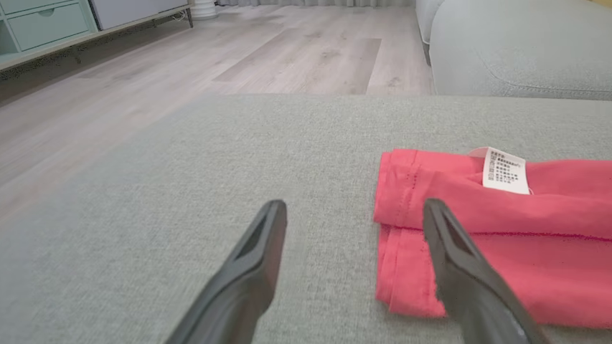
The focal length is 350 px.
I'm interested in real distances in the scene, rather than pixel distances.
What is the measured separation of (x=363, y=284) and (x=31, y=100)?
6.260 feet

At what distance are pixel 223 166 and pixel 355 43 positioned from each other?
2.055m

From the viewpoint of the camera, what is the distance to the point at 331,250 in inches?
7.84

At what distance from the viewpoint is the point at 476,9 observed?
98.3cm

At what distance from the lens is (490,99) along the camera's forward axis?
0.371 meters

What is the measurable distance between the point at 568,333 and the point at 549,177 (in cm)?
9.2

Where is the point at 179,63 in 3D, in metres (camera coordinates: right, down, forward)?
(-0.664, -0.576, 1.973)

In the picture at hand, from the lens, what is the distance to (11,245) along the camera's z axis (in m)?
0.253

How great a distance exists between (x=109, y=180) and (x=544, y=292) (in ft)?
1.045

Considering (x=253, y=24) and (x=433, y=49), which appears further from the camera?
(x=253, y=24)

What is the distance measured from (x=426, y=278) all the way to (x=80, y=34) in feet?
7.291

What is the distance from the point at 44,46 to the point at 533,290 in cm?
212.0

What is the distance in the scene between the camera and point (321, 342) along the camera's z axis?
15.7cm

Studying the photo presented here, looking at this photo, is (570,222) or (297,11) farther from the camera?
(297,11)

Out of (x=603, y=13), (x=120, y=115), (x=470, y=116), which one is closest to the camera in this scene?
(x=470, y=116)

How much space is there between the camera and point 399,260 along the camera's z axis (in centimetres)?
17.3

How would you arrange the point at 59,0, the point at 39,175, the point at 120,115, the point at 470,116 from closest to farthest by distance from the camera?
the point at 470,116 → the point at 39,175 → the point at 120,115 → the point at 59,0

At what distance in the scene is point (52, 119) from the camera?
142.8 cm

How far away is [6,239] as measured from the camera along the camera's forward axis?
26.1 cm

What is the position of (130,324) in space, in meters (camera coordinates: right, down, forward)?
(-0.087, 0.076, 0.182)

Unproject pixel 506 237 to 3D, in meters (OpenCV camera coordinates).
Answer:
(0.109, 0.036, 0.176)

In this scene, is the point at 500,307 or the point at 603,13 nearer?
the point at 500,307

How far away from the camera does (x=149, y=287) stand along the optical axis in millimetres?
198
